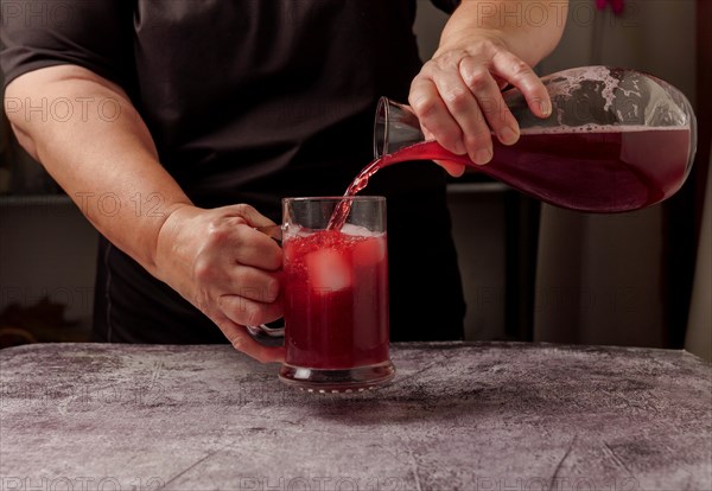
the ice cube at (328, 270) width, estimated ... 3 cm
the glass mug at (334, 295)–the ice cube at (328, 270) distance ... 2 cm
